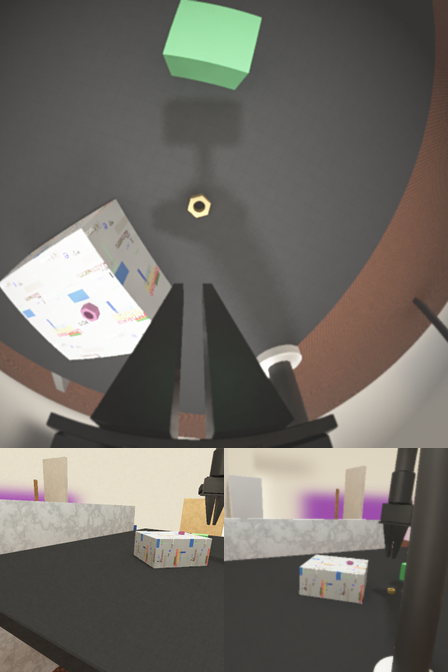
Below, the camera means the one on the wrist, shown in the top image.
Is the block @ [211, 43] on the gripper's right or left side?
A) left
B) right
B)

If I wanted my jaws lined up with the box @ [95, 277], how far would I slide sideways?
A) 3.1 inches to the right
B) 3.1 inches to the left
B)

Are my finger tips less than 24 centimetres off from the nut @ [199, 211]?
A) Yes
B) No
A)

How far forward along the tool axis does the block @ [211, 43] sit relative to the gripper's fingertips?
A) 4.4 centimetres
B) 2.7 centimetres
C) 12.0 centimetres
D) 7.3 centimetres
A)

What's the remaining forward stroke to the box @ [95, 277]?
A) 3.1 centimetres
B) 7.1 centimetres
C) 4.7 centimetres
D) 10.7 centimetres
A)

